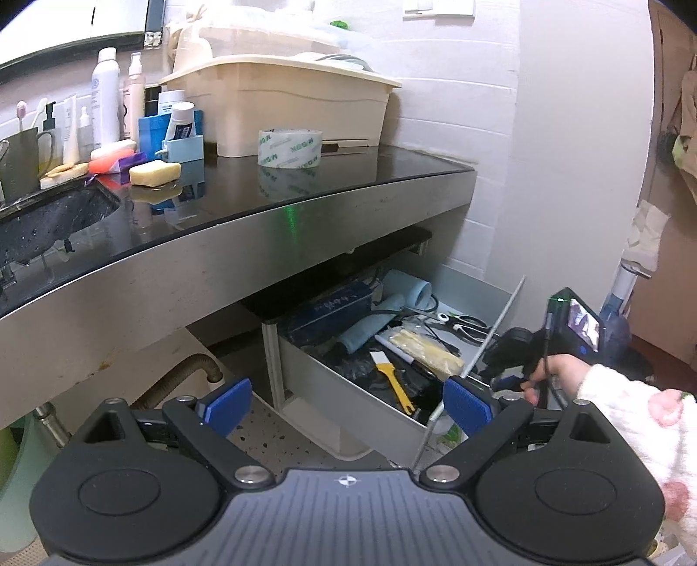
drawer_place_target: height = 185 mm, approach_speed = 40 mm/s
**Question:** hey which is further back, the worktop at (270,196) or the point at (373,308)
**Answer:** point at (373,308)

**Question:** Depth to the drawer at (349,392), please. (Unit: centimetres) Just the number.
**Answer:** 39.0

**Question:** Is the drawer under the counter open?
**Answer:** Yes, the drawer under the counter is pulled open.

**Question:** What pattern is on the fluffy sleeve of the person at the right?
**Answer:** The white fluffy sleeve has pink patches on it.

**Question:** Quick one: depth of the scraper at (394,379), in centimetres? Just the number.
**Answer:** 49.3

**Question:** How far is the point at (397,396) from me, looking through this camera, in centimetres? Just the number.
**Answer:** 47.0

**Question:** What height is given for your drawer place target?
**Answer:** 185 mm

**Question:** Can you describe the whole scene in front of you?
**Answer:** I see a dark, shiny counter with a sink on the left, toiletries and a large beige plastic tub on top. Below it is an open drawer full of assorted items, including a brush with a yellow handle. At the right, a person in a fluffy sleeve is holding a black device with a small screen, and my two black gripper fingers with blue pads are in the foreground.

